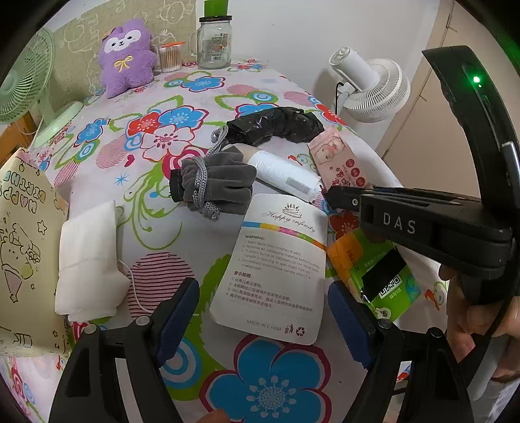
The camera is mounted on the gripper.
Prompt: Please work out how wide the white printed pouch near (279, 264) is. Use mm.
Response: I'd say 67 mm.

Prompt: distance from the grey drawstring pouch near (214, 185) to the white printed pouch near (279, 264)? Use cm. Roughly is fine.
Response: I'd say 7 cm.

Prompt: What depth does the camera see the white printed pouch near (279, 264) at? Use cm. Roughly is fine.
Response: Estimated at 13 cm.

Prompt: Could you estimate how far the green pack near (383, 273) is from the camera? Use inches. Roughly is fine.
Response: It's 5 in away.

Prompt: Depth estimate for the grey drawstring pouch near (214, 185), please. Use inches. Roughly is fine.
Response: Close to 5 in.

